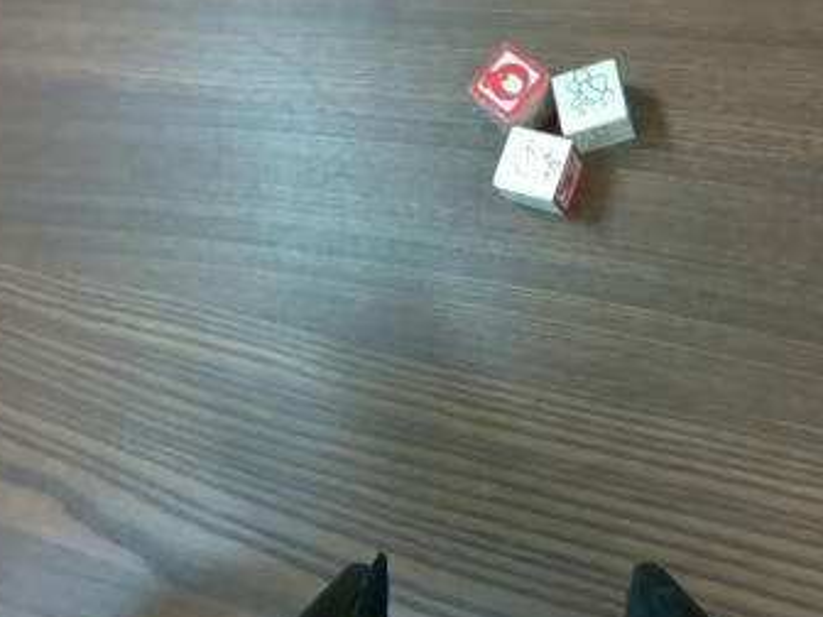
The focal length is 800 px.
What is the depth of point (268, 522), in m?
0.411
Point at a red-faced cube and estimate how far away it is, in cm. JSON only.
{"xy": [508, 89], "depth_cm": 37.2}
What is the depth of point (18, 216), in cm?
48.9
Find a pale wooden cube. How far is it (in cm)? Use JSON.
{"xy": [591, 91], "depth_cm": 36.0}
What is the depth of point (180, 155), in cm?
46.0
